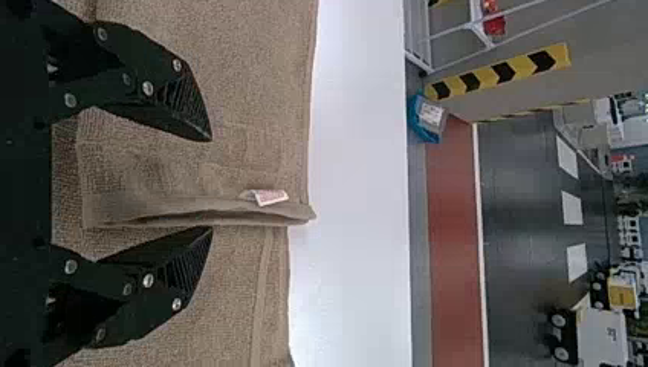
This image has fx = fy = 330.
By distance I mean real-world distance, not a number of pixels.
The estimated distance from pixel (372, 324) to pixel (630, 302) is 334.8 inches.
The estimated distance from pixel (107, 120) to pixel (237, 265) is 5.3 inches.
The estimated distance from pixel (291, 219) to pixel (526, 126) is 188.9 inches.
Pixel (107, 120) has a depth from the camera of 7.9 inches.
